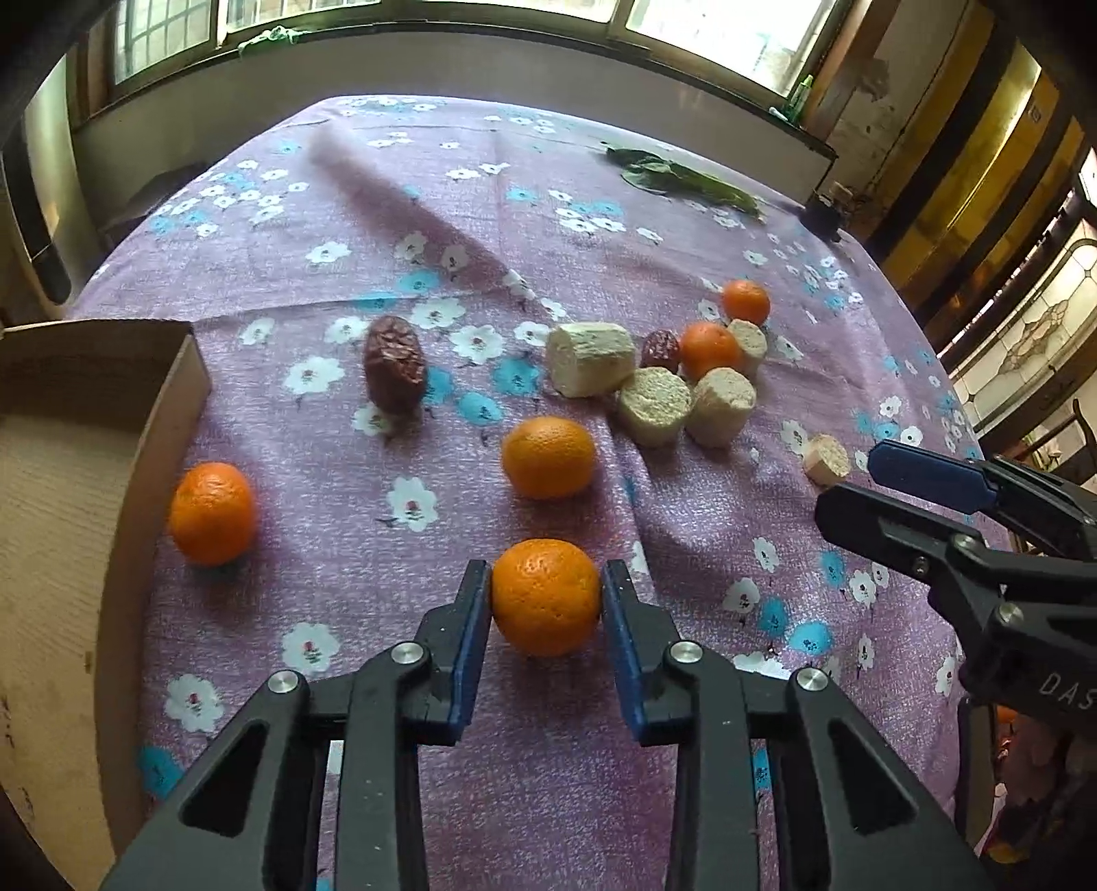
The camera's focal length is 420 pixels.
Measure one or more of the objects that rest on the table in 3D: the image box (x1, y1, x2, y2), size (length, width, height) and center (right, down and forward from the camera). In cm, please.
1. brown dried date: [363, 315, 426, 415], [3.8, 2.4, 2.4], [-6.2, -3.3, 16.2] cm
2. beige cylindrical chunk: [546, 322, 636, 398], [3.4, 2.5, 3.2], [1.6, -3.1, 17.7] cm
3. beige cylindrical chunk: [618, 366, 691, 447], [3.1, 3.0, 2.3], [4.2, -1.6, 18.0] cm

